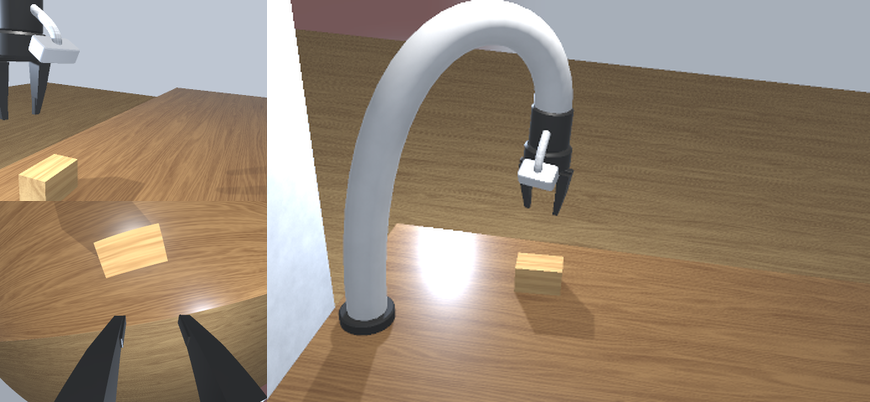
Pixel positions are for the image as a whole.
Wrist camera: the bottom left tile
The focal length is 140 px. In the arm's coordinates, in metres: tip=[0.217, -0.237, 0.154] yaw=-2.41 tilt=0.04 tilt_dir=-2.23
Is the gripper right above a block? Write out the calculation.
Block: pixel (131, 250)
Where the gripper would land: (143, 275)
Error right in the image ≈ -0.019 m
Error up in the image ≈ 0.048 m
Image right, in the arm's axes = (cos(yaw), sin(yaw)) = (cos(-2.41), sin(-2.41)) = (-0.744, -0.668)
Image up, in the arm's axes = (-sin(yaw), cos(yaw)) = (0.668, -0.744)
Move = error right · image right + error up · image up = -0.019 · (-0.744, -0.668) + 0.048 · (0.668, -0.744) = (0.046, -0.023) m
Goal = tip + move = (0.217, -0.237) + (0.046, -0.023) = (0.263, -0.260) m
Distance to move = √(0.046² + (-0.023)²) = 0.051 m
Lined up (within 0.02 m)? 0.051 ≥ 0.02, so no
